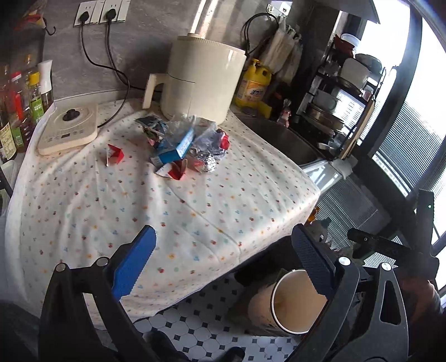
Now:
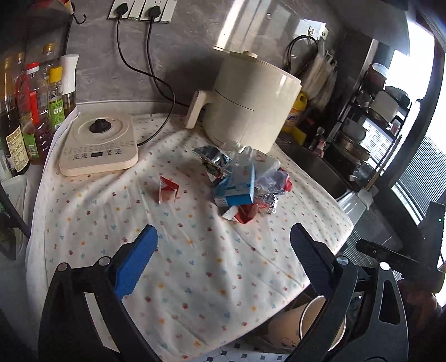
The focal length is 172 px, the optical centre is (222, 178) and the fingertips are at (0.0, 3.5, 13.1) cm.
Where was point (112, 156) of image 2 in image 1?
[77, 135]
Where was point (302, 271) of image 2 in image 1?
[239, 227]
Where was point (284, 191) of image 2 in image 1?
[223, 151]
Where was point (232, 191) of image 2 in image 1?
[165, 150]
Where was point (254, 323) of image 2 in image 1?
[174, 272]
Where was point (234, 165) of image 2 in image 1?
[177, 132]
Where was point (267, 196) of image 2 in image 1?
[202, 154]
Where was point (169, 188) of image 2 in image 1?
[116, 154]
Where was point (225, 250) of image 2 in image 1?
[152, 200]
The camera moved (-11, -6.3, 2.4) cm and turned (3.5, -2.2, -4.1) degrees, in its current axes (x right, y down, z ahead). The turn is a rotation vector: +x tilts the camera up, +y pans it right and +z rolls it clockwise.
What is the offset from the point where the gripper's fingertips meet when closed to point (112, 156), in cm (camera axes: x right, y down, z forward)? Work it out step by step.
In image 1: (77, 135)
Lens distortion: too large to triangulate
Depth by eye: about 27.1 cm
Right of the camera: about -20.5 cm
Down from the camera: about -4.1 cm
From the fingertips = (right, down, depth) - fingertips = (-20.5, -4.1, 27.1) - (0.0, 3.5, 13.1) = (-20.5, -7.6, 14.0) cm
Would the fingertips close on that exact spot? no
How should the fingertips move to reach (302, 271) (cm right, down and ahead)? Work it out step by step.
In image 1: (239, 227)
Lens distortion: too large to triangulate
Depth by eye: about 24.9 cm
Right of the camera: about 14.2 cm
Down from the camera: about 16.5 cm
From the fingertips = (right, down, depth) - fingertips = (14.2, 16.5, 24.9) - (0.0, 3.5, 13.1) = (14.2, 13.0, 11.8) cm
Would the fingertips close on that exact spot? no
